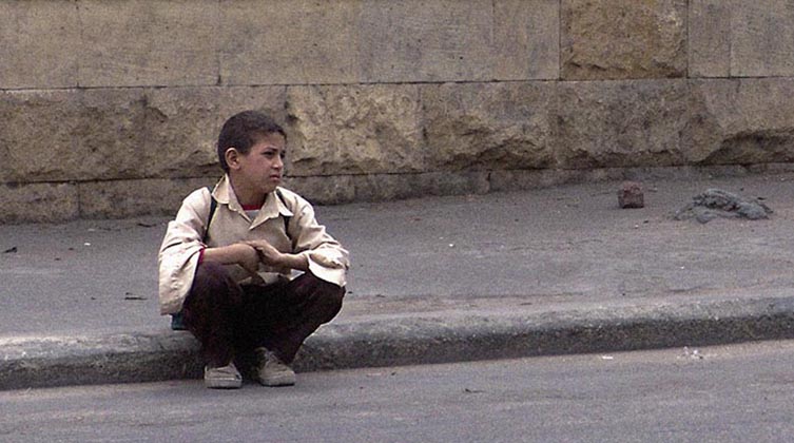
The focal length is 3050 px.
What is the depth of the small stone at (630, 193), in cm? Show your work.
Edge pixels: (617, 195), (644, 195)
Actual size ~ 15.2 cm
Size in the image = 644 - 617 = 27 px
Distance from the camera = focal length * actual size / size in the image = 3050 * 15.2 / 27 = 1717.0 cm
